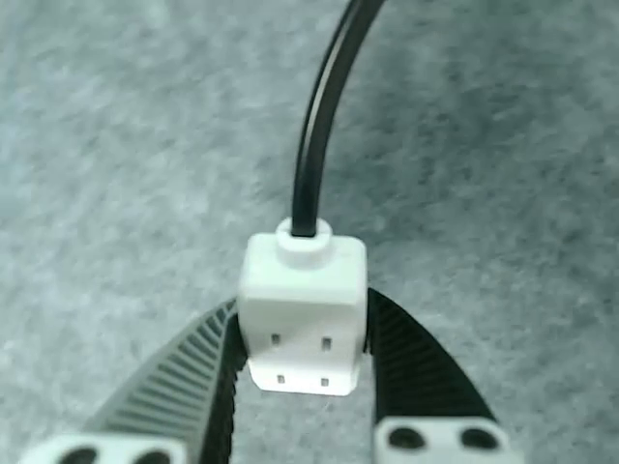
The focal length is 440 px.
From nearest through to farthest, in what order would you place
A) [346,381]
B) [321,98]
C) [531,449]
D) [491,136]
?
[321,98] → [346,381] → [491,136] → [531,449]

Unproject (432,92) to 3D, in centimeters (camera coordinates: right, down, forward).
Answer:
(3.7, -4.2, 13.0)

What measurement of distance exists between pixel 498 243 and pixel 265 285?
88mm

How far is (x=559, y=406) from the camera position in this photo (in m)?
0.17

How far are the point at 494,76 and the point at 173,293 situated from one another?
0.408 ft

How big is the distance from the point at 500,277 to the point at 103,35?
14.6 centimetres

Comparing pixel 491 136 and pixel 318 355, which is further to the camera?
pixel 491 136

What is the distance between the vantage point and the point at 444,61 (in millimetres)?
126

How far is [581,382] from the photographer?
0.17 metres

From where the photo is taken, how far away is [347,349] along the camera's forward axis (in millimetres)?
107

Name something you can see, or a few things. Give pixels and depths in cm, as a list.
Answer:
- white outlet socket (305, 290): 9.9 cm

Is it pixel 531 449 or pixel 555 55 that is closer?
pixel 555 55

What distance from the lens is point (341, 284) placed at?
10.0 centimetres

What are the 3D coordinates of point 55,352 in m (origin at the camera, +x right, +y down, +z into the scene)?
(-0.093, 0.044, 0.161)

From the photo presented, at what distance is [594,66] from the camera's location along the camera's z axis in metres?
0.13

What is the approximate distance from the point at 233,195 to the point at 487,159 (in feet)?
0.27

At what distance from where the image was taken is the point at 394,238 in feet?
0.48

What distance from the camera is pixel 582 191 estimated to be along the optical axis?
0.14 m
